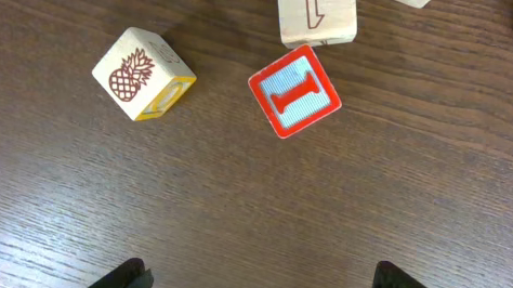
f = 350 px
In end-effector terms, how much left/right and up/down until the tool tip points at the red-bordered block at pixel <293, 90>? Needs 0.015 meters to the right and 0.033 meters up to point at the red-bordered block at pixel <293, 90>.
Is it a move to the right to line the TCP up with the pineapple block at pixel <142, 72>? No
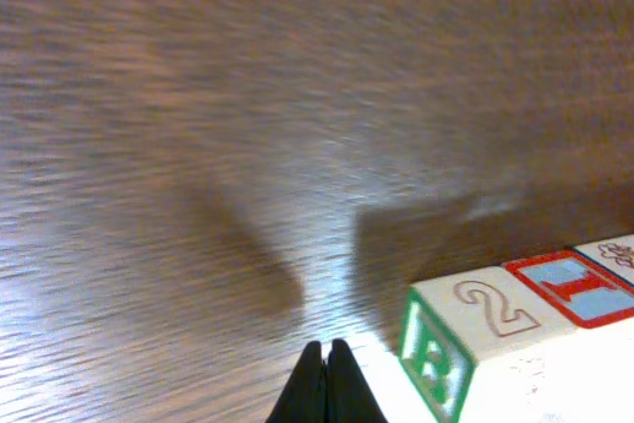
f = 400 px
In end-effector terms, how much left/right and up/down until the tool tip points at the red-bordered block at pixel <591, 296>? Needs 0.070 meters to the right and 0.008 meters up to point at the red-bordered block at pixel <591, 296>.
